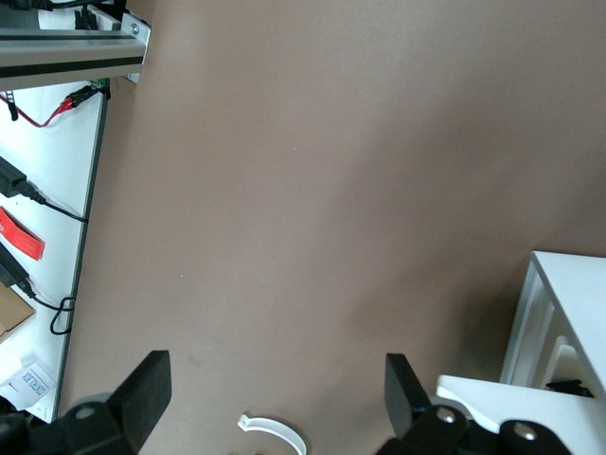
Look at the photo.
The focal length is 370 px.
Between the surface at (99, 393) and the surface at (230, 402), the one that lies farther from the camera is the surface at (99, 393).
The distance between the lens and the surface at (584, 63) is 36.1 cm.
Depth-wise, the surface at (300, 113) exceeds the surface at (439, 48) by 7.4 cm.
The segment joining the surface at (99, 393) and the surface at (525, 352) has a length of 97.8 cm.
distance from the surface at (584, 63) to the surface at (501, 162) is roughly 11.8 cm
